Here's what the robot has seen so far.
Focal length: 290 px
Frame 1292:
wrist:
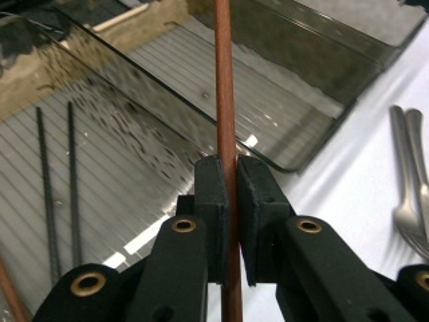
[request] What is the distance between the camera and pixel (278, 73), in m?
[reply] The camera is 0.339 metres from pixel (278, 73).
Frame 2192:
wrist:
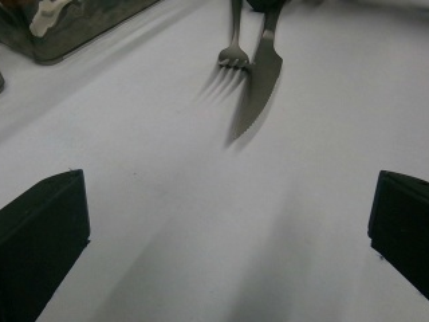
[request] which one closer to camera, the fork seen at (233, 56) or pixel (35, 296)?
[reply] Looks like pixel (35, 296).
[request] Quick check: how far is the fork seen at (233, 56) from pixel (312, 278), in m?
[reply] Close to 0.164 metres.
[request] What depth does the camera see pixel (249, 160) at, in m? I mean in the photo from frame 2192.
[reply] I'd estimate 0.168 metres.
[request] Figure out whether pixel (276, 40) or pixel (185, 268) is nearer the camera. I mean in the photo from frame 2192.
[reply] Pixel (185, 268) is in front.
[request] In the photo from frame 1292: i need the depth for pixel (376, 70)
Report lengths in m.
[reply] 0.252 metres or so.
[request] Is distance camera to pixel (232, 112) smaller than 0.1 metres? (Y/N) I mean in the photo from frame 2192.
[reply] N
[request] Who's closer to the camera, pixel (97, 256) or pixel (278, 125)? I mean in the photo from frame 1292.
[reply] Going with pixel (97, 256).
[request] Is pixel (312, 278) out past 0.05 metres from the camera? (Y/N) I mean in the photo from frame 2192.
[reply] Y
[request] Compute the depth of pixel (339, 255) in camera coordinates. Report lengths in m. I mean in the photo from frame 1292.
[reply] 0.063 metres.
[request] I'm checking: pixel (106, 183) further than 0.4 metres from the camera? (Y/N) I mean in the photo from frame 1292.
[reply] N
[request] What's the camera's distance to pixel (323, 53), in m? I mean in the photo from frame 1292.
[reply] 0.298 metres, roughly.
